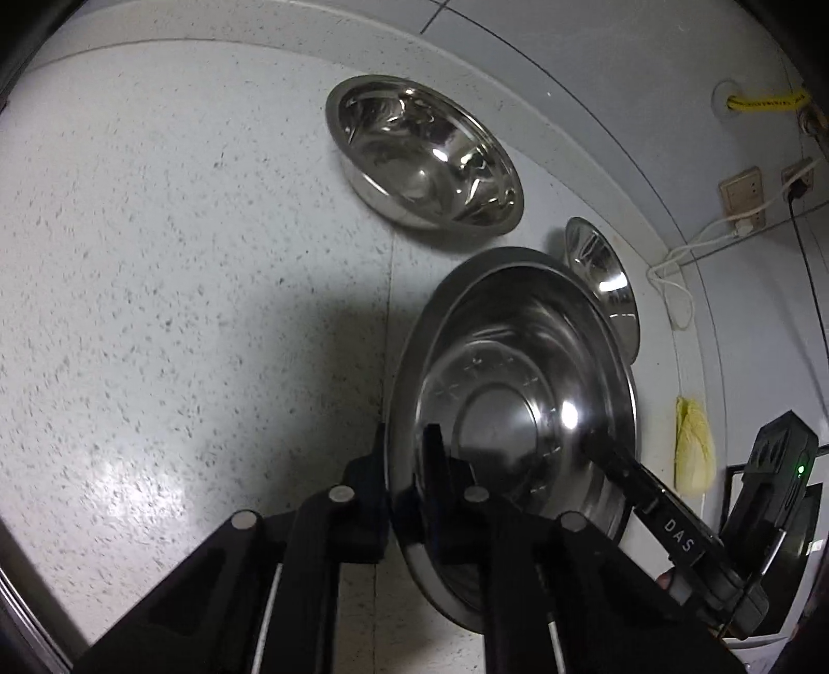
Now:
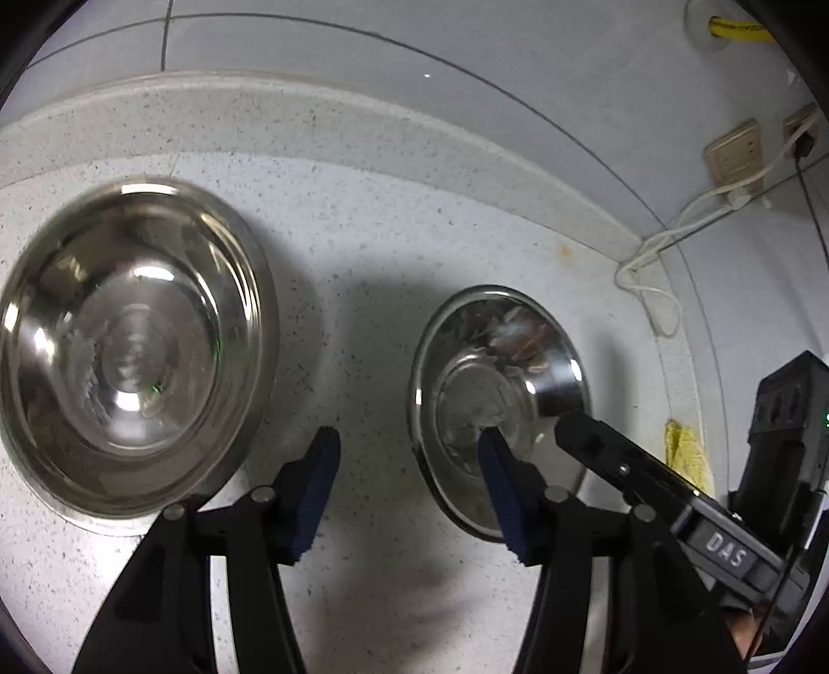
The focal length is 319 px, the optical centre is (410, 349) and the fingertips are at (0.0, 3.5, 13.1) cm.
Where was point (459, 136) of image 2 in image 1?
[570, 143]
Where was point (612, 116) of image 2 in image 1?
[657, 151]
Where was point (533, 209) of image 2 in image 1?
[603, 206]
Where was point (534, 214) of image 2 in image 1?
[602, 210]
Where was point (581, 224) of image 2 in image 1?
[630, 226]
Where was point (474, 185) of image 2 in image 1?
[571, 177]
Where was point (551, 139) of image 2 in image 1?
[620, 159]
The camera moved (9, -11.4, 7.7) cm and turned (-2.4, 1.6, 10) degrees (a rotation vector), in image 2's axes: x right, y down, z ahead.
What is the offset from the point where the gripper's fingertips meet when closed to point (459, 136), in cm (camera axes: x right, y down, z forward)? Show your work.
Same point in image 1: (570, 143)
Lens distortion: too large to triangulate
Depth by eye ≈ 16.6 cm
Right of the camera ≈ 3.1 cm
Down from the camera ≈ -13.3 cm
Offset = (right, down, depth) − fingertips = (3.1, -13.3, 16.6) − (0.0, 3.5, 13.1) = (3.1, -16.8, 3.5) cm
Between the fingers? no
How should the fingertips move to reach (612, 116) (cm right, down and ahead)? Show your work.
Same point in image 1: (657, 151)
Lens distortion: too large to triangulate
Depth by eye ≈ 14.6 cm
Right of the camera ≈ 14.3 cm
Down from the camera ≈ -16.5 cm
Offset = (right, down, depth) − fingertips = (14.3, -16.5, 14.6) − (0.0, 3.5, 13.1) = (14.3, -20.0, 1.5) cm
Between the fingers? no
